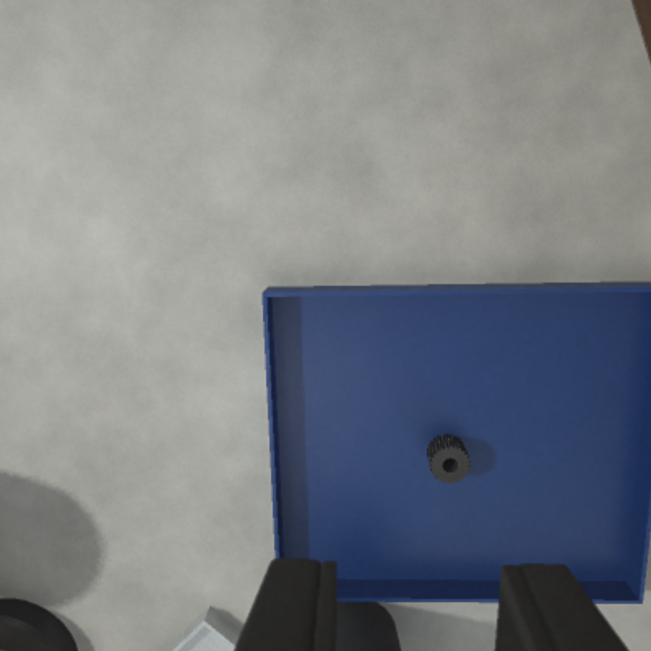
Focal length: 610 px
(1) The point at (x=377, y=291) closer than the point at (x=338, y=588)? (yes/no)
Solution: Yes.
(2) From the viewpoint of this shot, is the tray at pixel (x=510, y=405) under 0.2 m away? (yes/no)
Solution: No.
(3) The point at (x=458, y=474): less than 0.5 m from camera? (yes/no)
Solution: Yes.
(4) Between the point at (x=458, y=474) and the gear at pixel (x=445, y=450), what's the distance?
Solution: Somewhere around 0.017 m.
